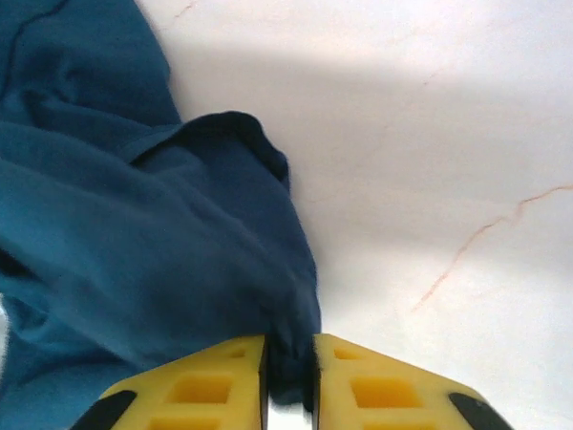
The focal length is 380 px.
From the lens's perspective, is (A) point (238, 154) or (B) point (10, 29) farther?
(B) point (10, 29)

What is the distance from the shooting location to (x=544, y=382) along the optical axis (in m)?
0.20

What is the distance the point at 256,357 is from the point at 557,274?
19.8 centimetres

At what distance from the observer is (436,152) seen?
8.86 inches

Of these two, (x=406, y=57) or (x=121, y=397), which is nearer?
(x=121, y=397)

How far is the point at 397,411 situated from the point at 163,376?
0.136ft

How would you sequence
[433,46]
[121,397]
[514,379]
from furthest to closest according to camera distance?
[433,46] → [514,379] → [121,397]

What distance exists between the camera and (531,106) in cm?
21.9

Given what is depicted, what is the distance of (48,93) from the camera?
0.25 m

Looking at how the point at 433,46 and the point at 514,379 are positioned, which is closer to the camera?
the point at 514,379

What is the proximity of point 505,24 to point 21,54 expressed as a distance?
32.0 cm

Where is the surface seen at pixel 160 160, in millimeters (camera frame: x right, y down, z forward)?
(-70, -30, 208)

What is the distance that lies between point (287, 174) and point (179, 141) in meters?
0.07

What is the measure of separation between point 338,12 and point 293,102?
69mm

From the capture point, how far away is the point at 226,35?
10.47 inches

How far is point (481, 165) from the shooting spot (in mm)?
219

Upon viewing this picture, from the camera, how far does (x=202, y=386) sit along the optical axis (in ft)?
0.24

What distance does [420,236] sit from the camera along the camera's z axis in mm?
219

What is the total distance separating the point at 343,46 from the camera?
0.25 m

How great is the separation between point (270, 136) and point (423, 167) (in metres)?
0.10

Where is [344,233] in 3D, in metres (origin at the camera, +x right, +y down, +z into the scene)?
(0.035, 0.011, 0.227)

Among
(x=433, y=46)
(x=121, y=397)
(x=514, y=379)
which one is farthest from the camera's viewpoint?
(x=433, y=46)

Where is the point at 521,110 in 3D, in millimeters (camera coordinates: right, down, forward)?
(138, -62, 220)
